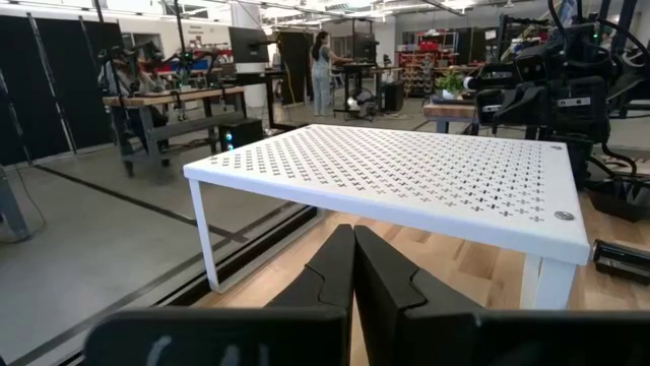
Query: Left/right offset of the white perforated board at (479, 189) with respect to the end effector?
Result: From here, 10 centimetres right.
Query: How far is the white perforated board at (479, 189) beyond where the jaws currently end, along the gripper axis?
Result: Estimated 12 centimetres.
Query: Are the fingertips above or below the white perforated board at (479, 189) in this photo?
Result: The fingertips appear below the white perforated board at (479, 189) in the photo.
